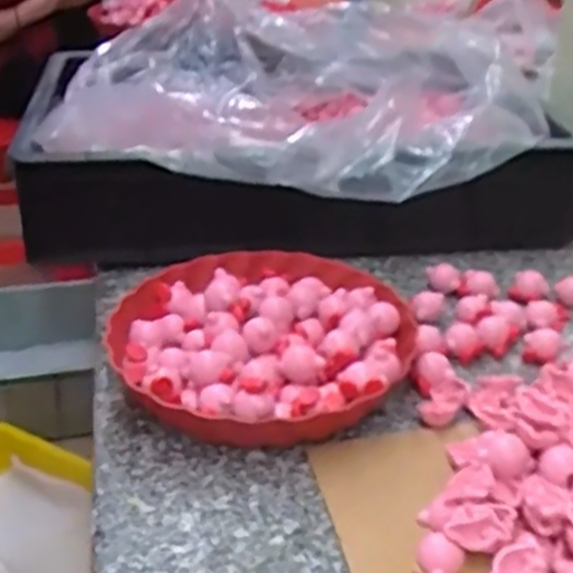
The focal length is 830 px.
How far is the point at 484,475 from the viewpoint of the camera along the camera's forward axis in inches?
21.27

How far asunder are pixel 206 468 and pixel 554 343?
0.317 m

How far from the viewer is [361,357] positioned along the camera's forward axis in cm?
63.9

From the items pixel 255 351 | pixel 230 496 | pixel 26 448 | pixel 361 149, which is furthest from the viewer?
pixel 26 448

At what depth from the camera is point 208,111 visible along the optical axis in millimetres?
715

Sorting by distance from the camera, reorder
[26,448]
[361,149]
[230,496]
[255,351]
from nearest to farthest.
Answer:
[230,496]
[255,351]
[361,149]
[26,448]

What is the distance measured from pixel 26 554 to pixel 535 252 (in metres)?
1.112

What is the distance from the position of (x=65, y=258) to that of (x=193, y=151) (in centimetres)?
17.1

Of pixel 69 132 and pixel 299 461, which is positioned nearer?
pixel 299 461

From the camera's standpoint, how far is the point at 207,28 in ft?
3.561

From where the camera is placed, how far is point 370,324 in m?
0.674

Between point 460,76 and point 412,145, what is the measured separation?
316 mm

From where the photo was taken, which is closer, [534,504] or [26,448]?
[534,504]

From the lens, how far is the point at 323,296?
72.0 centimetres

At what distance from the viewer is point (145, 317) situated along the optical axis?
2.349 feet

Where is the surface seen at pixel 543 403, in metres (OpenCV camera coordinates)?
(0.169, 0.077, 0.546)

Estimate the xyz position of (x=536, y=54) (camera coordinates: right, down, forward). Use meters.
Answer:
(0.444, -0.412, 1.452)

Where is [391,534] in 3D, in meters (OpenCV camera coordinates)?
(0.067, 0.158, 0.534)

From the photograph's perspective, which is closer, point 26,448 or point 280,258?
point 280,258

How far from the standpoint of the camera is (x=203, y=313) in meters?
0.689

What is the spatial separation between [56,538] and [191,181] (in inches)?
39.16

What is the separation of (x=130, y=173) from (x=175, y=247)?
0.377 feet

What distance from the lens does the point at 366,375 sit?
1.992ft
